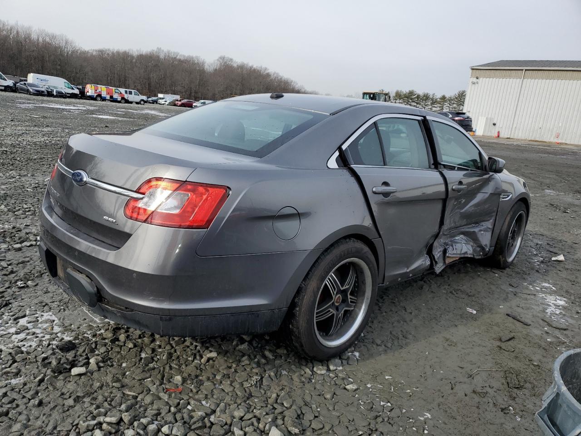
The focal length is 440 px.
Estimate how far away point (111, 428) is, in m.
2.008
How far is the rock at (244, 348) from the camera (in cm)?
275.8
